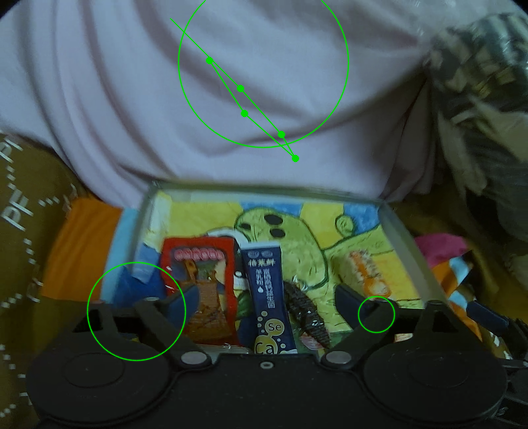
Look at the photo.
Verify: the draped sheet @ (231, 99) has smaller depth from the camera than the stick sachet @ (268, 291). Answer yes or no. no
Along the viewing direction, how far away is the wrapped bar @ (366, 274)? 24.8 cm
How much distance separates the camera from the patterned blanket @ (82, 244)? 20.3 cm
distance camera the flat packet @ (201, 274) 23.0 cm
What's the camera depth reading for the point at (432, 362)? 4.7 cm
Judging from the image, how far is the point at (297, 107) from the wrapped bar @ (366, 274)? 21.8 cm
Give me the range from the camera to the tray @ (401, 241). 32.9 cm
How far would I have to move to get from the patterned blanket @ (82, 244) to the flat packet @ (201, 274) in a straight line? 13.2 cm
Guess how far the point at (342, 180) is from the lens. 36.3 cm
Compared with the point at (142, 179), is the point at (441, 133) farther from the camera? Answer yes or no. yes
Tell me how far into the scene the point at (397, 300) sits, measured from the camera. 27.0 cm
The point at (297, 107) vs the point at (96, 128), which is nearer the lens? the point at (96, 128)
